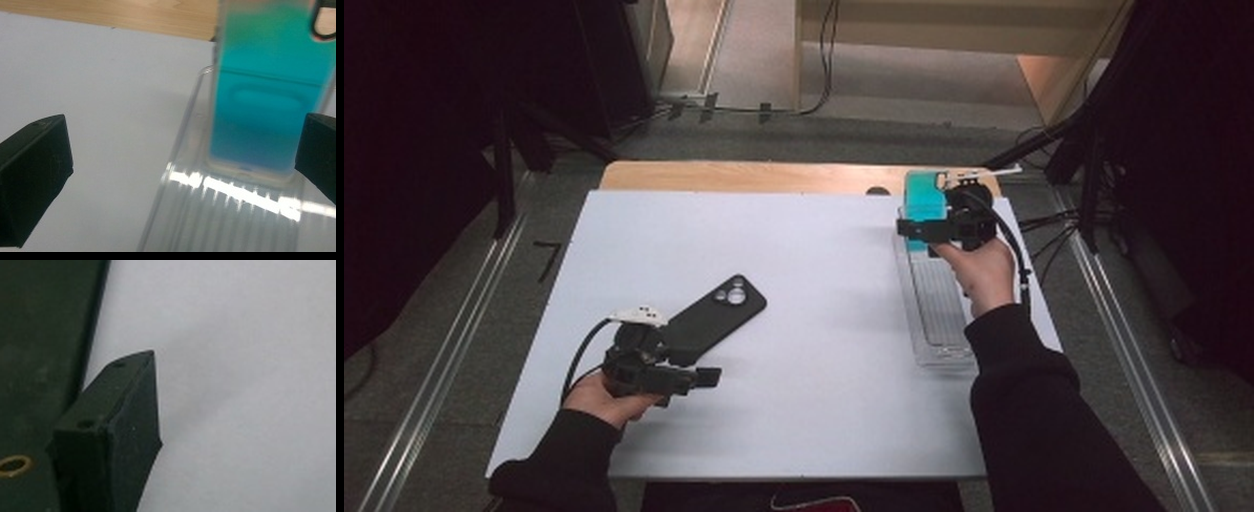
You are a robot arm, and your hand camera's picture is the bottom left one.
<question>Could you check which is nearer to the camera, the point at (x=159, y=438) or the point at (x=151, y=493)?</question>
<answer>The point at (x=159, y=438)</answer>
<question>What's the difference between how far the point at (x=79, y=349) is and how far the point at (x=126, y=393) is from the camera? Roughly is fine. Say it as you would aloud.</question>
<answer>Two inches</answer>
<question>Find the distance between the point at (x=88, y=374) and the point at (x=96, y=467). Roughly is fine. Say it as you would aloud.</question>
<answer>Three inches</answer>
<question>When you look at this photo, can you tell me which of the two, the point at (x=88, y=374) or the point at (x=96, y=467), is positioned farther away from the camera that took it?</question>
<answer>The point at (x=88, y=374)</answer>
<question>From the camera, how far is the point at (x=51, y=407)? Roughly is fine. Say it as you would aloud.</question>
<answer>Five inches</answer>
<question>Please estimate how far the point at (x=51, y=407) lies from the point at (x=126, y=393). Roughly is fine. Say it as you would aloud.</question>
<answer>Two inches</answer>
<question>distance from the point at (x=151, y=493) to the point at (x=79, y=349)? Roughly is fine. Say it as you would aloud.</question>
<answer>Two inches</answer>
